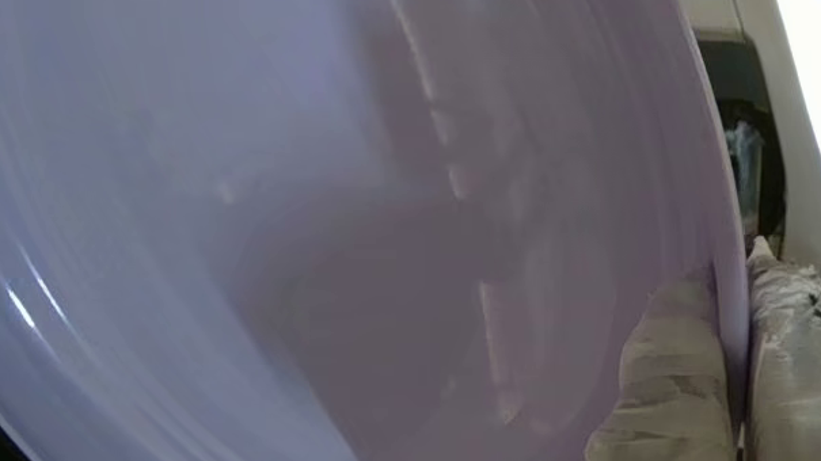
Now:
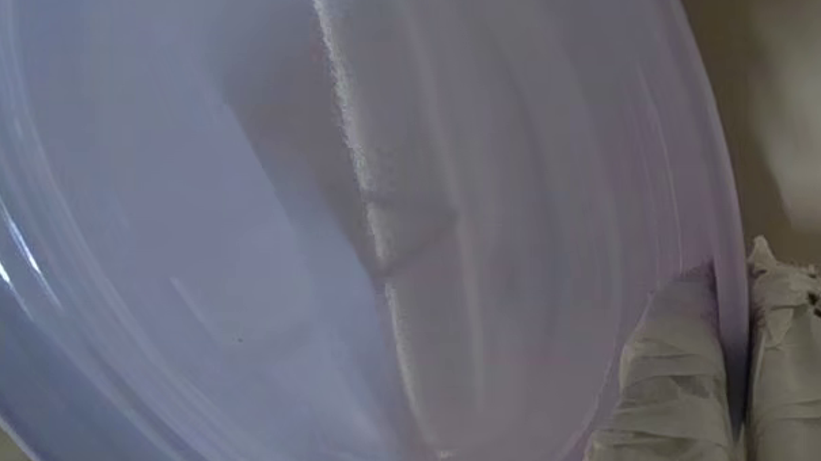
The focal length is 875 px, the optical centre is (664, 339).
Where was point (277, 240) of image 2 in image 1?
out of view
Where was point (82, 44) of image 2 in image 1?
out of view
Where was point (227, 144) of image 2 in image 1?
out of view
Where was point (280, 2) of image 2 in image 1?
out of view
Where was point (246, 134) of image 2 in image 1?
out of view
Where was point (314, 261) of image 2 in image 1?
out of view
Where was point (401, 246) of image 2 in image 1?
out of view
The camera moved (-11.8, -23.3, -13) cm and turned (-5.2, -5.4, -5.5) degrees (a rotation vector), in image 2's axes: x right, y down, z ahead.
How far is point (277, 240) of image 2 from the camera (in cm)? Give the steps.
Same point in image 1: out of view, so can't triangulate
Estimated depth ~ 21.8 cm
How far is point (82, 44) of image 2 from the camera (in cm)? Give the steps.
Same point in image 1: out of view, so can't triangulate
Estimated depth ~ 19.7 cm
